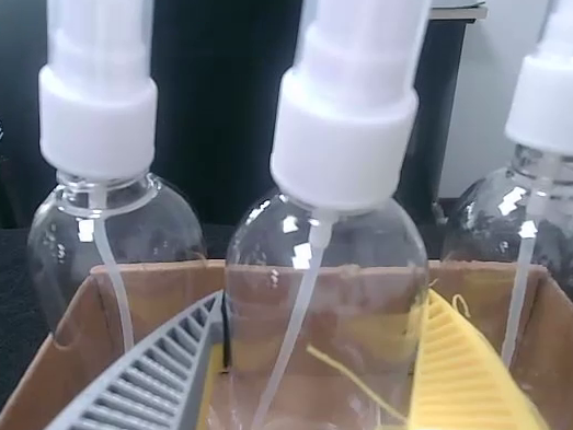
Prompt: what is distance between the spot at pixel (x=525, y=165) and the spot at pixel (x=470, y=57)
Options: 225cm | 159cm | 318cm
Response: 159cm

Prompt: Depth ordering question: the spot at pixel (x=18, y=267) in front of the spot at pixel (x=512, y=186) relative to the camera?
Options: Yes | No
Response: No

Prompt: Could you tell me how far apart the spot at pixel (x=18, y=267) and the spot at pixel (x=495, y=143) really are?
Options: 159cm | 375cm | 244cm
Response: 159cm

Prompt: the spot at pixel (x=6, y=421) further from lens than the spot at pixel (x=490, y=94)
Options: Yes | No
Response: No

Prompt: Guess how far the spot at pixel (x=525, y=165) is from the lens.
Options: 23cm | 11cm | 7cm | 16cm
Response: 11cm

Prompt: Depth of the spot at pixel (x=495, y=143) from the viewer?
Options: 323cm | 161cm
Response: 161cm

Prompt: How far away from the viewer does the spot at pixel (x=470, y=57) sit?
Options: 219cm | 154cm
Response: 154cm

